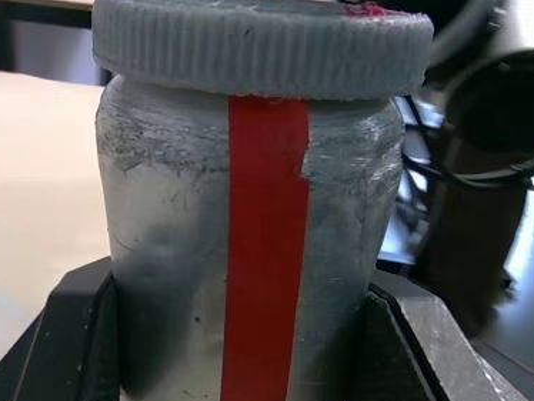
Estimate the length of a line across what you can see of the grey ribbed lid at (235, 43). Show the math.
Real size ≈ 4.3 cm
Edge pixels: (93, 32), (427, 58)
Size in pixels = √((427 - 93)² + (58 - 32)²) = 335 px
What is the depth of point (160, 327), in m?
0.078
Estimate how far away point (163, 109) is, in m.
0.069
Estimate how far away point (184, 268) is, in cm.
7.2
